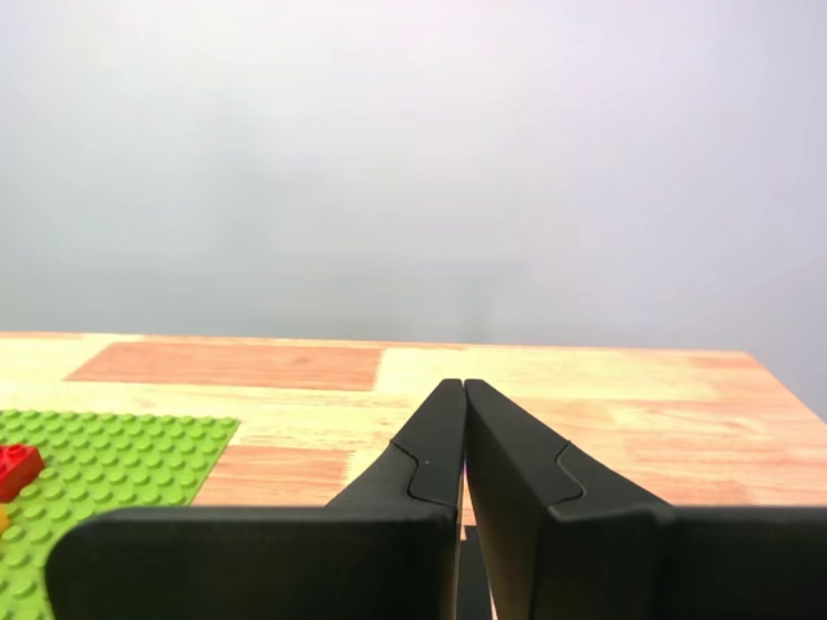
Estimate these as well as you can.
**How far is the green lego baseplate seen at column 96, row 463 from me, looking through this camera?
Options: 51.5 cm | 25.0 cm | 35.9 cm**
35.9 cm

